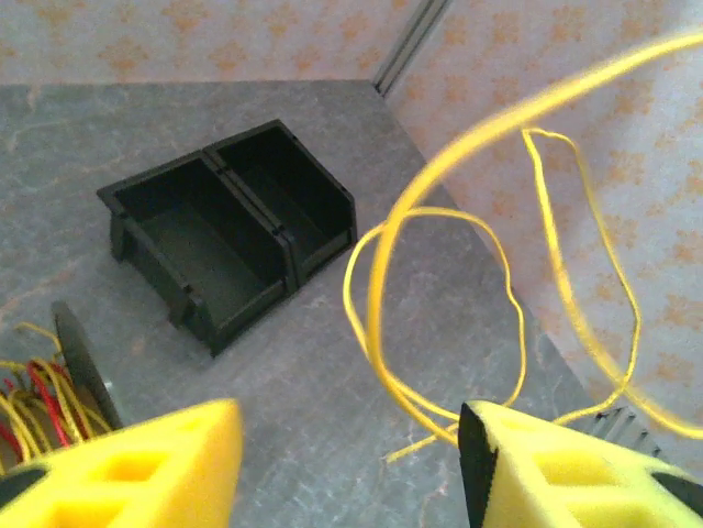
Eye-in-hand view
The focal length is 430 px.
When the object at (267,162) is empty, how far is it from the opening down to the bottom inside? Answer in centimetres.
7.5
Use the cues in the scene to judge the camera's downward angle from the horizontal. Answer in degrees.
48
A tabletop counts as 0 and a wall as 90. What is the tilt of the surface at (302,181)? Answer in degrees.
89
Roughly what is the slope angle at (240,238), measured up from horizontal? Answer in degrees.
89
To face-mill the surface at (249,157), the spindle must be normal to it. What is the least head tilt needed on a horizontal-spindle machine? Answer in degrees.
3
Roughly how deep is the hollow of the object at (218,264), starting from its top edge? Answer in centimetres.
7.6
